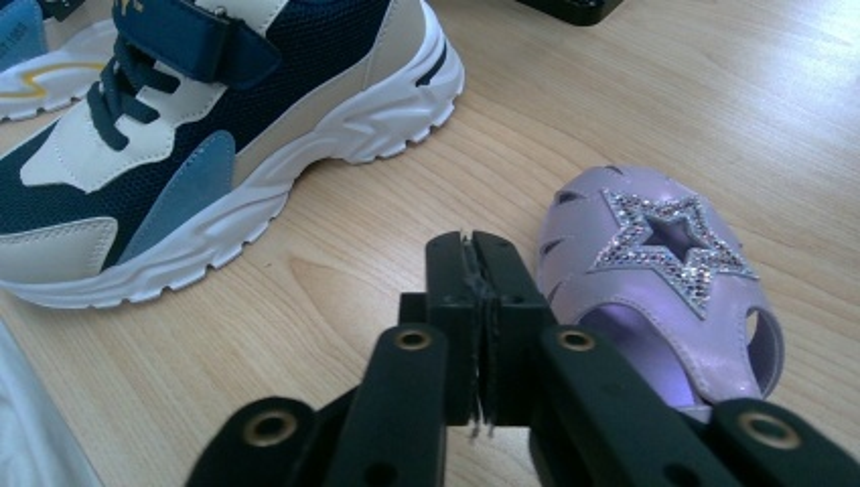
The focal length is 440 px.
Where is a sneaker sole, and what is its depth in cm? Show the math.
Location: (386, 118)
Edge pixels: (66, 308), (454, 53)
Span in pixels = √((454 − 66)² + (308 − 53)²) = 464 px
Actual span ≈ 20.3 cm
Distance = focal length × actual span ÷ span in pixels = 440 × 20.3 ÷ 464 = 19.2 cm
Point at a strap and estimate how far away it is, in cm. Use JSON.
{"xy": [203, 43], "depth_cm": 13.5}
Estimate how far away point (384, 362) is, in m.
0.06
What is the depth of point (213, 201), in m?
0.18
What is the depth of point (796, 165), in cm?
20.2
